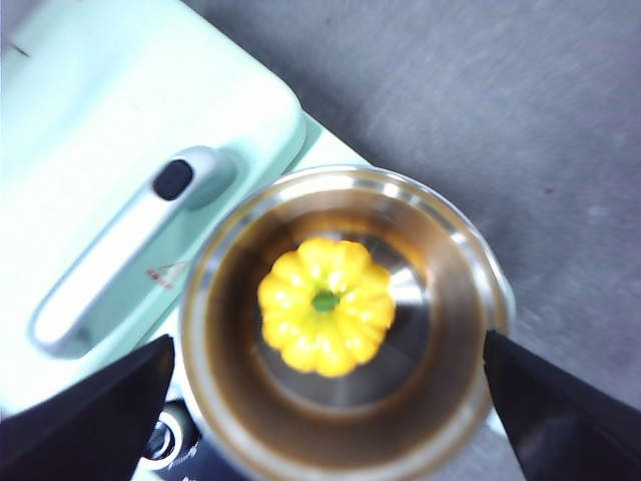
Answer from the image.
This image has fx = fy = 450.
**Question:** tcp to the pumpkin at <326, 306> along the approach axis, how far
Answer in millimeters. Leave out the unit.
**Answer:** 108

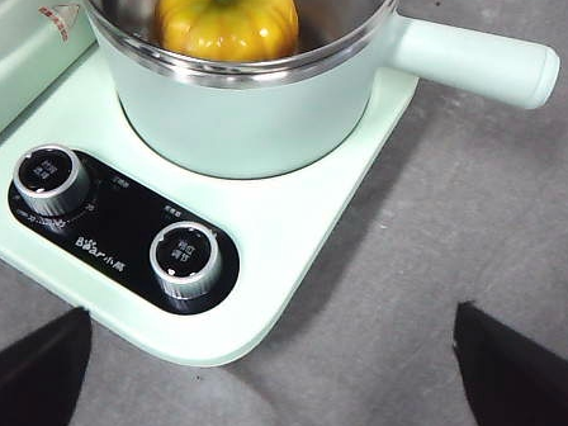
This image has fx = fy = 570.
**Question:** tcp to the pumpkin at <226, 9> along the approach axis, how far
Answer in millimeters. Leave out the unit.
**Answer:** 219

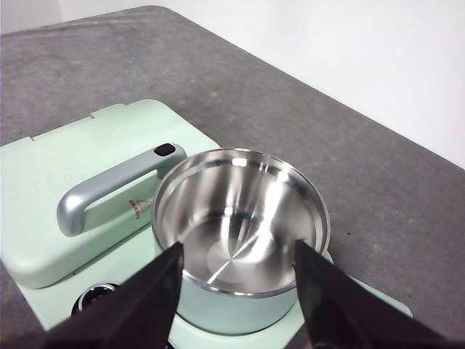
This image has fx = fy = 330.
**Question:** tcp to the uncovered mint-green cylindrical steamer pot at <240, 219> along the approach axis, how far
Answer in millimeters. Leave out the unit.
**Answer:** 218

